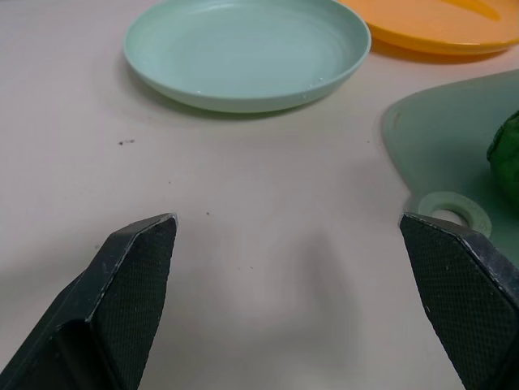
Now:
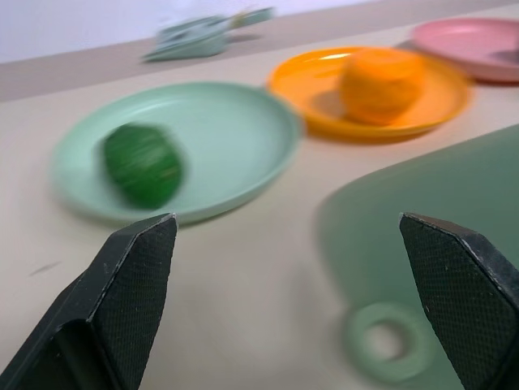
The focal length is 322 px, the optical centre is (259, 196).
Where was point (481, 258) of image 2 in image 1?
on the gripper
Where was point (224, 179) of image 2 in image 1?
[285, 82]
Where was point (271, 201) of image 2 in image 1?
[333, 104]
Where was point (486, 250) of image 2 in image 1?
on the gripper
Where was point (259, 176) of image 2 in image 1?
[321, 81]
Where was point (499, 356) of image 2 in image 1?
on the gripper
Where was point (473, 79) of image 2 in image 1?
out of view
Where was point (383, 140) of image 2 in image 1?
[447, 59]
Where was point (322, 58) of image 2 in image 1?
out of view
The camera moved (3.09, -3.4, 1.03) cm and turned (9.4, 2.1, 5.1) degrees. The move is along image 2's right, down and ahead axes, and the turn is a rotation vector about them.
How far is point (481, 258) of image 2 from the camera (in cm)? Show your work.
In image 1: it moves with the camera, so can't triangulate
Depth by eye: about 6.7 cm
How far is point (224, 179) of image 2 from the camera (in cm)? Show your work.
In image 1: (285, 82)
Lens distortion: small
Without the rotation = (285, 82) rotated by (-9.4, -2.1, -5.1) degrees = (265, 138)
Shift in x = 265 - 224 = 41 px
Pixels from centre = 265 - 259 = 6 px
Depth = (focal length * move right - pixels from centre * move ahead) / shift = (322 * 3.09 - 6 * 1.03) / 41 = (994.98 - 6.18) / 41 = 988.8 / 41 = 24.1 cm
